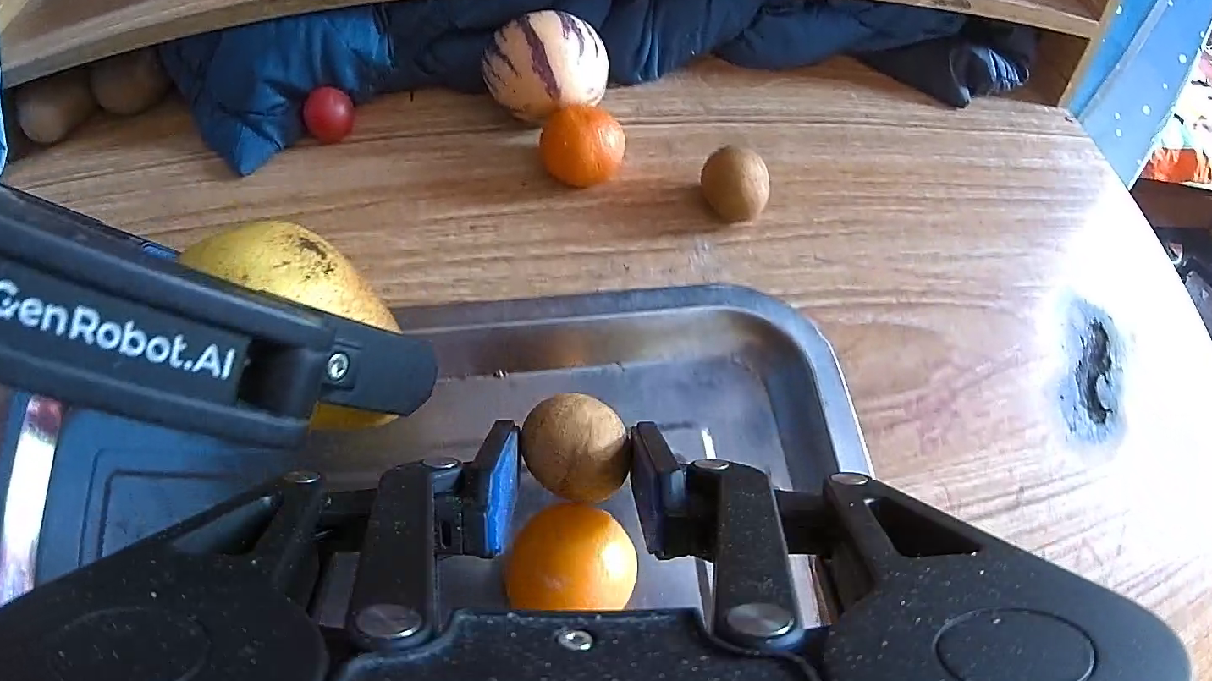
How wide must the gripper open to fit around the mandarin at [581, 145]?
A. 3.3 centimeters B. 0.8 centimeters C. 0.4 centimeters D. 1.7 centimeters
A
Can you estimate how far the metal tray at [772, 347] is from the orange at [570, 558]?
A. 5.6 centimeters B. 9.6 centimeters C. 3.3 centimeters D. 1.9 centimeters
B
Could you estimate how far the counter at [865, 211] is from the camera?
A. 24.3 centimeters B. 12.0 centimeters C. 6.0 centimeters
A
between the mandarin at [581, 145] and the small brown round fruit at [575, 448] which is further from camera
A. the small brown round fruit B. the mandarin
B
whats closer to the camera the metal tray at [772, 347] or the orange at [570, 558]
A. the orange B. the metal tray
A
